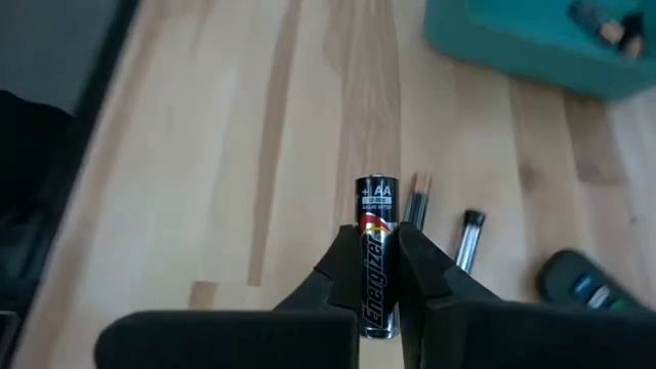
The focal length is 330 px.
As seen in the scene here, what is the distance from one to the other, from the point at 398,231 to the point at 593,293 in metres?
0.18

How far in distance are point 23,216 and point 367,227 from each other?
26.1cm

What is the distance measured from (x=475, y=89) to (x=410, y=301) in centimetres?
25.5

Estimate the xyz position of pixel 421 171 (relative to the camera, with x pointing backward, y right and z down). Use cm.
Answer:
(-24.5, 6.6, -1.1)

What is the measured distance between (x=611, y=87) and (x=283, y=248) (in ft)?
0.88

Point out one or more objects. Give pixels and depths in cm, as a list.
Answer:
- AA battery (374, 246): 9.1 cm
- black remote (588, 289): 19.7 cm

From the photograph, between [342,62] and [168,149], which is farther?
[342,62]

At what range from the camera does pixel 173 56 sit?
11.12 inches

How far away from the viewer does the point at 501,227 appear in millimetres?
231

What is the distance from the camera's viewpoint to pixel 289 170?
246 millimetres

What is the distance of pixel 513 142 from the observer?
255mm

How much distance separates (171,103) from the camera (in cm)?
26.7

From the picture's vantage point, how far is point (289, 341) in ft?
0.12

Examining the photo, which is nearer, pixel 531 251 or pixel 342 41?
pixel 531 251

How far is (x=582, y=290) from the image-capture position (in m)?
0.20

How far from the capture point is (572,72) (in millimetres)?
244

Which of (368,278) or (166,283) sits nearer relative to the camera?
(368,278)

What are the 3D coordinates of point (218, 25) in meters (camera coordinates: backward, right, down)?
(-0.294, -0.102, -0.144)
